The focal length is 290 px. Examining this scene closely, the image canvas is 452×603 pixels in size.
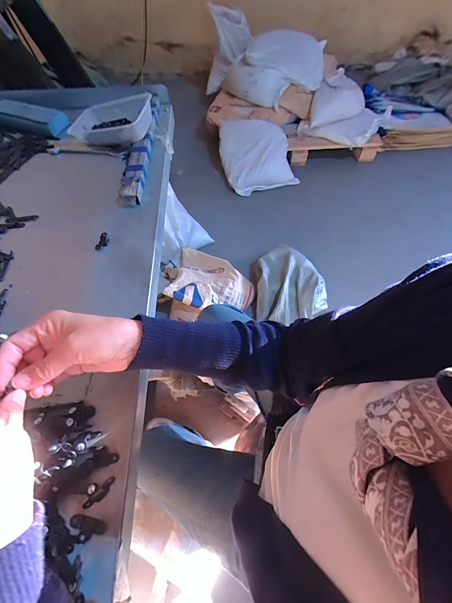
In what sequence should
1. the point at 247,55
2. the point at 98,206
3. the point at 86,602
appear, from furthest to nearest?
the point at 247,55 > the point at 98,206 > the point at 86,602

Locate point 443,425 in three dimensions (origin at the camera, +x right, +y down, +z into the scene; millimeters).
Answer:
(107, 61, 141)

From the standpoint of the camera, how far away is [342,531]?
0.181 meters

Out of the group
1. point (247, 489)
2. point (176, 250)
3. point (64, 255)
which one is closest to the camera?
point (247, 489)

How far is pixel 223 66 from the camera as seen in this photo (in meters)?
1.858

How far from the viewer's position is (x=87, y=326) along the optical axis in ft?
0.823

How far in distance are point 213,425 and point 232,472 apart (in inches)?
22.42

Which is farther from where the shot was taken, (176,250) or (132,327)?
(176,250)

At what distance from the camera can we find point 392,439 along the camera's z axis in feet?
0.495

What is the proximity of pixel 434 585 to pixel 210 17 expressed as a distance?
2457mm

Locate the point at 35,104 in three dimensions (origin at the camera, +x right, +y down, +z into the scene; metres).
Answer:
(-0.416, -0.431, 0.625)

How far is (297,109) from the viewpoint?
1786 mm

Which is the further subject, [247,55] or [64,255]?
[247,55]

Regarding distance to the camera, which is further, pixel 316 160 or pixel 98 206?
pixel 316 160

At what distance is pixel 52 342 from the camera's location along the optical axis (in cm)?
25.6

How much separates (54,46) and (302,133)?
1.396 meters

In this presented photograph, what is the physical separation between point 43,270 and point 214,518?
483 millimetres

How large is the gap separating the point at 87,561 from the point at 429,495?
28.8cm

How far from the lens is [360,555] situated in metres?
0.165

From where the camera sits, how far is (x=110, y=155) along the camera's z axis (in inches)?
22.39

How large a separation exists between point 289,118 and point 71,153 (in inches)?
66.25

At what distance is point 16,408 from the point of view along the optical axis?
214 millimetres

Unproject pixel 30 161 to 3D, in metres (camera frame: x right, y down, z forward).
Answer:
(-0.384, -0.275, 0.563)
